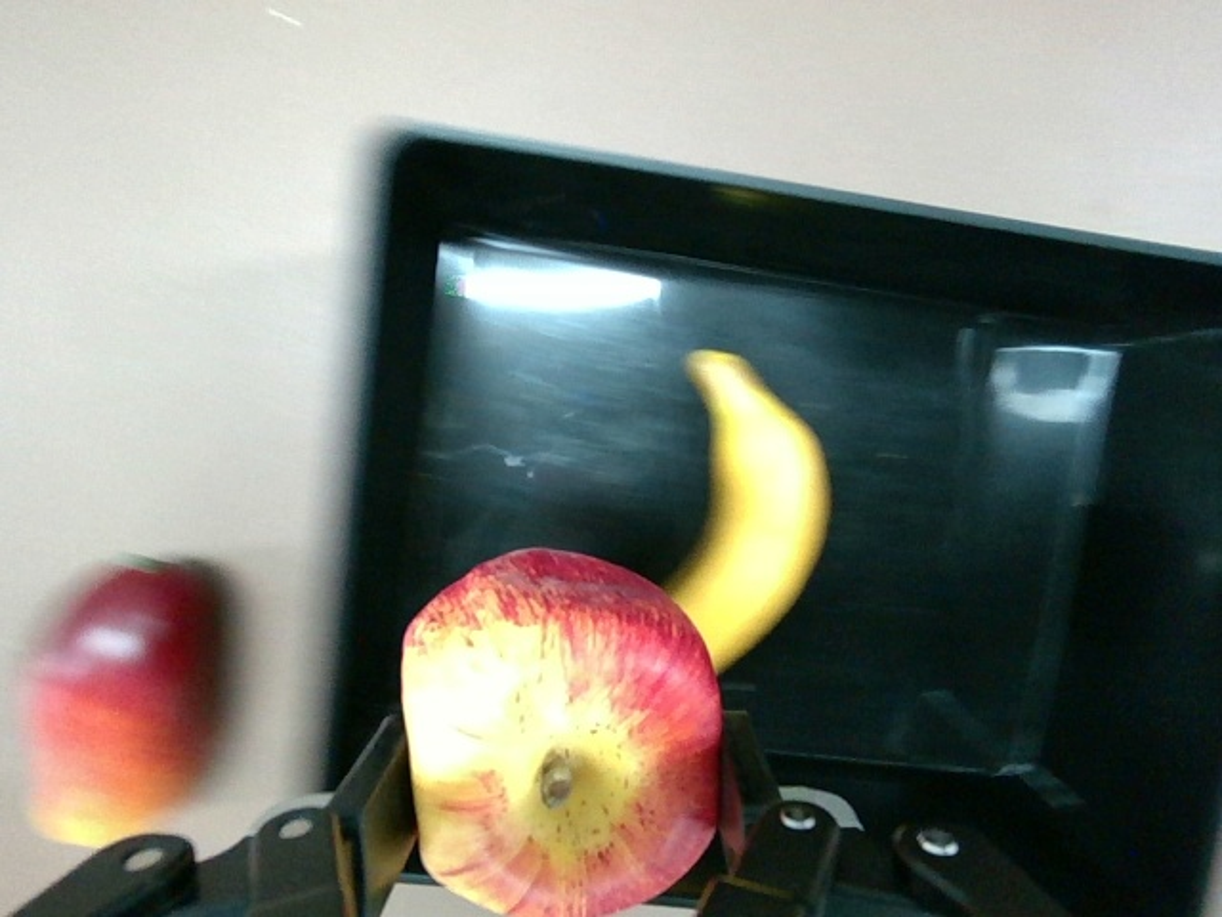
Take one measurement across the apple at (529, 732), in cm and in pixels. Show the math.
True size ≈ 6.0 cm
Opposite edges: (407, 732), (720, 732)
Apparent size = 720 - 407 = 313 px
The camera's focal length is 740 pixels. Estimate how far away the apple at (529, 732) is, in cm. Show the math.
Depth = focal length · true size / apparent size = 740 · 6.0 / 313 = 14.2 cm
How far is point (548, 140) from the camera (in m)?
0.317
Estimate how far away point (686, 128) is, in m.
0.319
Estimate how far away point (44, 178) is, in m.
0.309
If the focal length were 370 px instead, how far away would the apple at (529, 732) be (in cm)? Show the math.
Depth = focal length · true size / apparent size = 370 · 6.0 / 313 = 7.1 cm
